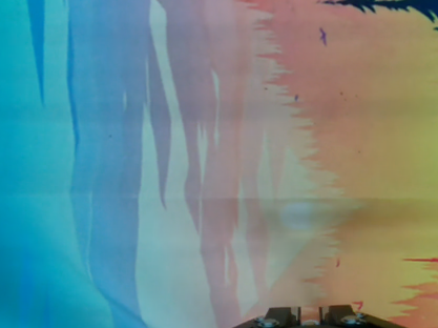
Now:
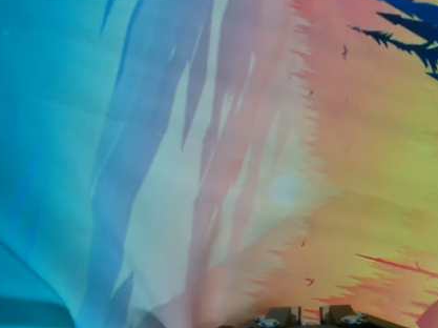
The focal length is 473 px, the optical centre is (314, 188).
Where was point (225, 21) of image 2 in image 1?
[170, 45]
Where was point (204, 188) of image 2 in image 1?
[206, 239]
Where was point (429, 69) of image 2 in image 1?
[437, 23]
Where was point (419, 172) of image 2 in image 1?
out of view
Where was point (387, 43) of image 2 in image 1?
[373, 7]
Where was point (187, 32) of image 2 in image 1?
[132, 71]
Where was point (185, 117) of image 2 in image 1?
[161, 167]
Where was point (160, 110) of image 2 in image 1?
[131, 168]
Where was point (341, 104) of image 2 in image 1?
[337, 100]
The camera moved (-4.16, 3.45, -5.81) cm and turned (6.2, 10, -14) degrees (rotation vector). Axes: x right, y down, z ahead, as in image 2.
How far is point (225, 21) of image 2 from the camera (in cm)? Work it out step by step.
Same point in image 1: (170, 45)
Lens distortion: small
Corrected for the turn = (170, 45) rotated by (-6.2, -10, 14) degrees = (116, 50)
Shift in x = 116 - 225 = -109 px
Pixels from centre = 116 - 314 = -198 px
Depth = (focal length * move right - pixels from centre * move ahead) / shift = (473 * (-4.16) - (-198) * (-5.81)) / (-109) = (-1967.68 - 1150.38) / (-109) = -3118.06 / (-109) = 28.6 cm
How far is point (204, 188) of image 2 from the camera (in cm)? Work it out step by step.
Same point in image 1: (206, 239)
Lens distortion: small
Corrected for the turn = (206, 239) rotated by (-6.2, -10, 14) degrees = (96, 255)
Shift in x = 96 - 204 = -108 px
Pixels from centre = 96 - 314 = -218 px
Depth = (focal length * move right - pixels from centre * move ahead) / shift = (473 * (-4.16) - (-218) * (-5.81)) / (-108) = (-1967.68 - 1266.58) / (-108) = -3234.26 / (-108) = 29.9 cm
